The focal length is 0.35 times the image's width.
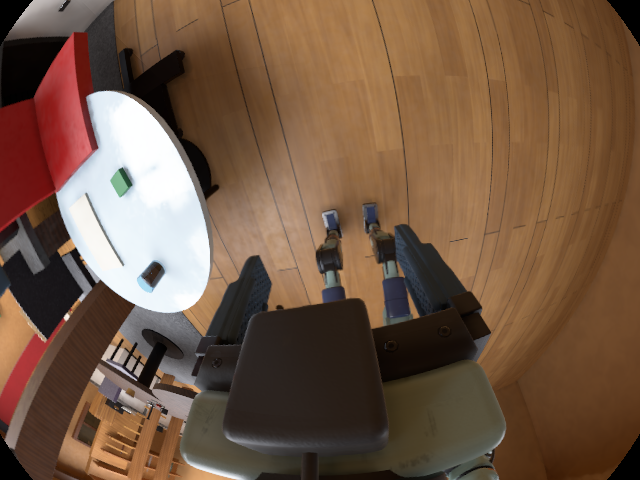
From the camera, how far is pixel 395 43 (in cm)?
66.5

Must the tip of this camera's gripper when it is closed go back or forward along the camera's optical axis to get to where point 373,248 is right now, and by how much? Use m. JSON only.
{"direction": "forward", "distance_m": 0.642}

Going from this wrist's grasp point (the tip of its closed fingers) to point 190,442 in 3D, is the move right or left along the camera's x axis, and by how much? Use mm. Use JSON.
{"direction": "left", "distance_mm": 45}

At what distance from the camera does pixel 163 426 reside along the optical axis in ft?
7.798

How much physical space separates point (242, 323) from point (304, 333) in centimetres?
7.7

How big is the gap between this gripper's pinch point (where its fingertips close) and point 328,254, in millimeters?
569

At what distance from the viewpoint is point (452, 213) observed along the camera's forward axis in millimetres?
1077

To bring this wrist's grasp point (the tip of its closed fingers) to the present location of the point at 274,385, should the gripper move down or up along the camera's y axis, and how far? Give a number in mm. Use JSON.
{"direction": "down", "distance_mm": 16}

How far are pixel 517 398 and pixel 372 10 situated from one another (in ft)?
20.854

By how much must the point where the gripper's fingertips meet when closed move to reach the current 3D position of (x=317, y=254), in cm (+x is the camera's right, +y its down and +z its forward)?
(-1.5, 3.5, 57.8)

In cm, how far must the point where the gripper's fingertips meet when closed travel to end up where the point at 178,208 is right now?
57.1

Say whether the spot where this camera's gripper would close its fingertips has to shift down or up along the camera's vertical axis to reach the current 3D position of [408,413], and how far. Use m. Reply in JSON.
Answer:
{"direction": "down", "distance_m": 0.030}

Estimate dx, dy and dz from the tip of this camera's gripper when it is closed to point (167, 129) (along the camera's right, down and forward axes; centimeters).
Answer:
(-40.2, -29.8, 28.4)

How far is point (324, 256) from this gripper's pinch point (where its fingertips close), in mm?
569

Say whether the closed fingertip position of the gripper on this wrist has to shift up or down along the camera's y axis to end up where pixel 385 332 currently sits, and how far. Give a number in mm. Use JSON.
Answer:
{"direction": "down", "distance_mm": 18}

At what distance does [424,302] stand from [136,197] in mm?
769

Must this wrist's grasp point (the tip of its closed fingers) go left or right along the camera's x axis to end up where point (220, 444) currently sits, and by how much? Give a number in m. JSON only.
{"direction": "left", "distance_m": 0.034}

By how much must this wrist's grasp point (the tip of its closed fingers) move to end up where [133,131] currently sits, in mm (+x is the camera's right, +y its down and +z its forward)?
(-522, -312, 263)

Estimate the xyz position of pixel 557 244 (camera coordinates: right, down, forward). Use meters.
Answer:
(1.993, 0.038, 1.135)

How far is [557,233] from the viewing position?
1.084 metres
